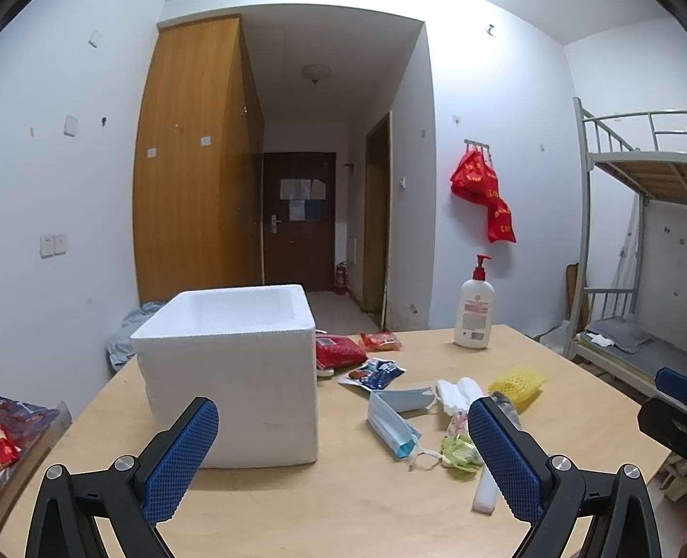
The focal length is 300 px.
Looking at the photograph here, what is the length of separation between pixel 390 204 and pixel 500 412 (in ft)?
8.225

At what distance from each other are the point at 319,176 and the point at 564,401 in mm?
4122

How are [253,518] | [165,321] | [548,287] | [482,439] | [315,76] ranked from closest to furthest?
[482,439] → [253,518] → [165,321] → [548,287] → [315,76]

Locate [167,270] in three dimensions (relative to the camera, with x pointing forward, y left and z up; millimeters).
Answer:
(1565, 1060, 80)

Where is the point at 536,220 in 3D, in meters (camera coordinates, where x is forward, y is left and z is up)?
(1.837, -1.419, 0.474)

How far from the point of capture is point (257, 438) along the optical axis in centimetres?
25.9

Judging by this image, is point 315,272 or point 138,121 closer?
point 138,121

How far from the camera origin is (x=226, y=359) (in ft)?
0.781

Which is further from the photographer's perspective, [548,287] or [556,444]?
[548,287]

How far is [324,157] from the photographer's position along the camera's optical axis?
402.2 centimetres

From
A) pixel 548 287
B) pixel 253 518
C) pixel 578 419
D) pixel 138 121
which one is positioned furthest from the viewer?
pixel 548 287

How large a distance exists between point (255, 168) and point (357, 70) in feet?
5.208

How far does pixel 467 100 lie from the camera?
159.7 centimetres

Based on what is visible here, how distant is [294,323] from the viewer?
10.20 inches

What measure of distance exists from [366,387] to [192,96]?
189.7cm

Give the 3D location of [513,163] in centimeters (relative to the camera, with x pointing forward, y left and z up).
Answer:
(172.7, -117.7, 84.3)

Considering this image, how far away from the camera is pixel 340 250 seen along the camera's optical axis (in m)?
4.301

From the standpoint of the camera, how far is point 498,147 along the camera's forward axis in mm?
1688

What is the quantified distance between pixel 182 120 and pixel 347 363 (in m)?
1.759

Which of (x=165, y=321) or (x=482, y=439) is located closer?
(x=482, y=439)

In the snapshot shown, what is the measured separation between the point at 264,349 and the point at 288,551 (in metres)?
0.181

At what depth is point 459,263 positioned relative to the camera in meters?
1.773

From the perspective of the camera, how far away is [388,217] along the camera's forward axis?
2.542 m
